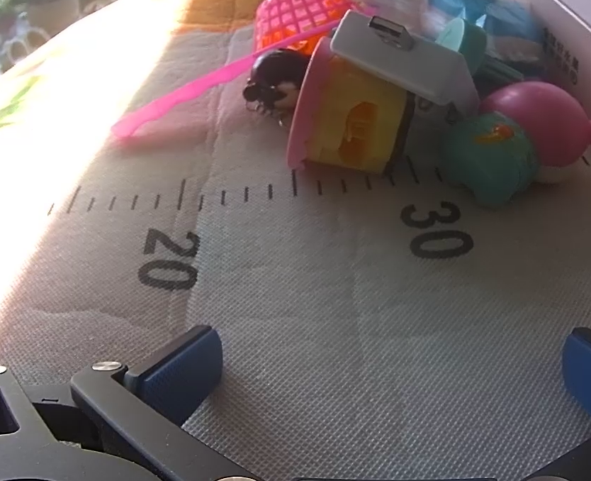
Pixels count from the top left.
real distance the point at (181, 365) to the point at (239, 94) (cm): 19.9
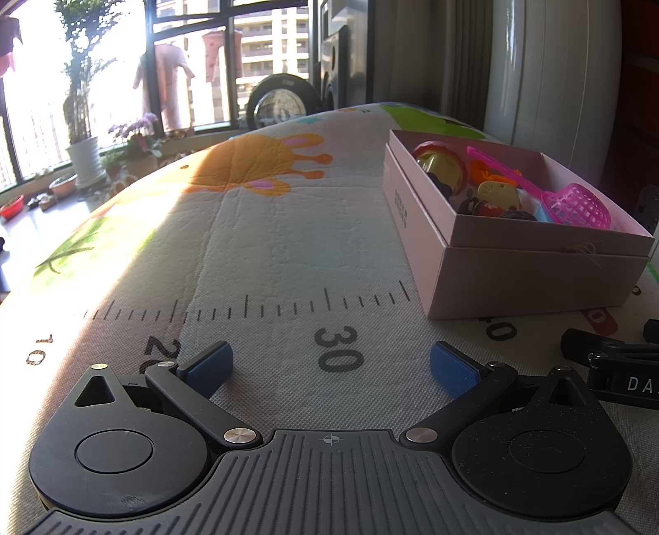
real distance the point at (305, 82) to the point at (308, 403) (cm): 166.2
